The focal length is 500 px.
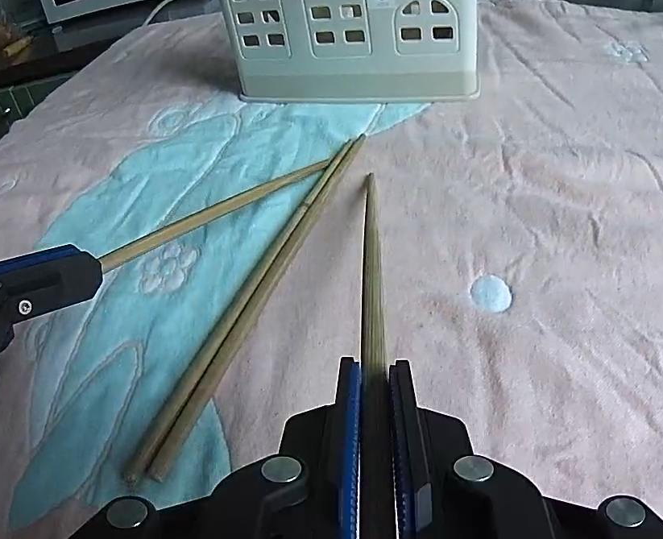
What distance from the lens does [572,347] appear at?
0.622 ft

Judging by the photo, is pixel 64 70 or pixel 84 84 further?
pixel 64 70

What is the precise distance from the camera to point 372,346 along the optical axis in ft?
0.440

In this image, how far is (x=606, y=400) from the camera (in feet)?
0.558

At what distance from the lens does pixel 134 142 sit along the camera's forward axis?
0.372 metres

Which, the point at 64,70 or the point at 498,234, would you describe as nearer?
the point at 498,234

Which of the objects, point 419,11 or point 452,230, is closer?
point 452,230

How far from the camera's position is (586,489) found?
14.9cm

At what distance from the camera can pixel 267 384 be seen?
206mm

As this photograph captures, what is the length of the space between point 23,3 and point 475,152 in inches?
49.73

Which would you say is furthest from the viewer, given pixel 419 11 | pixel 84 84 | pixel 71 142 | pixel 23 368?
pixel 84 84

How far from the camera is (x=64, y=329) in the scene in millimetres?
247

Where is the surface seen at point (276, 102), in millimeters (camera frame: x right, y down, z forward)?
(-45, -132, 379)

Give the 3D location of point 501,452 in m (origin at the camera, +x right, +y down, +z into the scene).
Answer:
(0.062, 0.068, 0.167)

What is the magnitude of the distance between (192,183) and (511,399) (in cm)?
24.0

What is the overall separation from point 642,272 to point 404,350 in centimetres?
12.4

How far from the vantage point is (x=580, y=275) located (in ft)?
0.706

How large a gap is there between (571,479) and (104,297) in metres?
0.245

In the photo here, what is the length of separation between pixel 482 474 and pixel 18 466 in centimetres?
21.9

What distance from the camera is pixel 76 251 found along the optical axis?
174 millimetres

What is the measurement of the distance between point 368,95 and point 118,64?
364mm

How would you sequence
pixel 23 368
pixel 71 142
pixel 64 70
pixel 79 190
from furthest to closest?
pixel 64 70
pixel 71 142
pixel 79 190
pixel 23 368

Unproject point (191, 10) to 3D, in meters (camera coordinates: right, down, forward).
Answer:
(-0.227, -0.401, 0.682)
